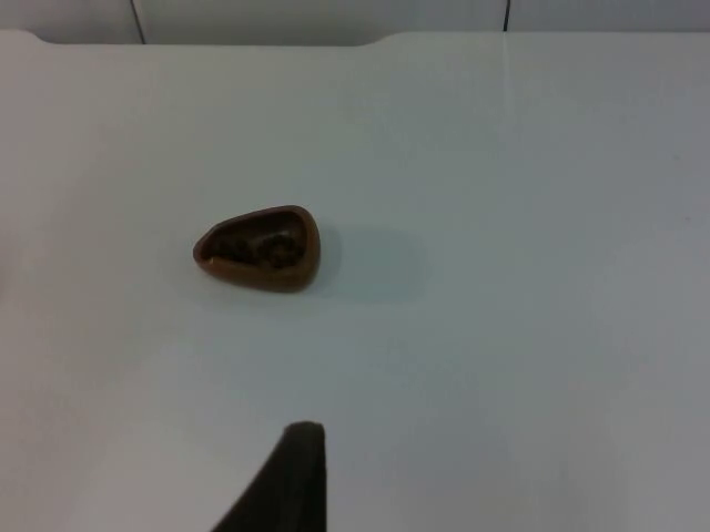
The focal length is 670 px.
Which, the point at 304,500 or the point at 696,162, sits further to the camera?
the point at 696,162

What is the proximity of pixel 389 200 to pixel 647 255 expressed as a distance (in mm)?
202

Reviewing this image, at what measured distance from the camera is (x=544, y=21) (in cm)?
71.4

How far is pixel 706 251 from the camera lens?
0.509 m

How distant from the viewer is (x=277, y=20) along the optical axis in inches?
28.59

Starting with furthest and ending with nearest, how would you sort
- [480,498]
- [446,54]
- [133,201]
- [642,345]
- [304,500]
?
[446,54]
[133,201]
[642,345]
[480,498]
[304,500]

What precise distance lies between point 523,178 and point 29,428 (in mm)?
415

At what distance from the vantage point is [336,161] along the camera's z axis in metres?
0.594

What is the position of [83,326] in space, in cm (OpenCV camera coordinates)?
(-19.3, 2.9, 48.7)

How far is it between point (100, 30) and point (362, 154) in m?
0.360

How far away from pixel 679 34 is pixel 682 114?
0.459ft

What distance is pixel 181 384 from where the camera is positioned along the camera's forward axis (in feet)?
1.483

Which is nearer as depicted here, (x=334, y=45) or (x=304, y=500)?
(x=304, y=500)

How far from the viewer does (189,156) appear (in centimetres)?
60.5

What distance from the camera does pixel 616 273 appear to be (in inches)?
19.63

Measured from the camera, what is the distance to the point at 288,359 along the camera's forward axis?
46.1cm

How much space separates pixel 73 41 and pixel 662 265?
2.135ft

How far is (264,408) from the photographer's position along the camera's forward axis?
0.437 meters

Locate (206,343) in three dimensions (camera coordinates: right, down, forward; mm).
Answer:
(-103, 40, 473)

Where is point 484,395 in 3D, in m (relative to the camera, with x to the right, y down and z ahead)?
(0.084, 0.071, 0.437)

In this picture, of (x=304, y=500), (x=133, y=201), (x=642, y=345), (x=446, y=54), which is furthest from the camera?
(x=446, y=54)

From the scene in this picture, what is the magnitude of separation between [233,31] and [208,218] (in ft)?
0.952

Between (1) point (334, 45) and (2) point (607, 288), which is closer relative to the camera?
(2) point (607, 288)
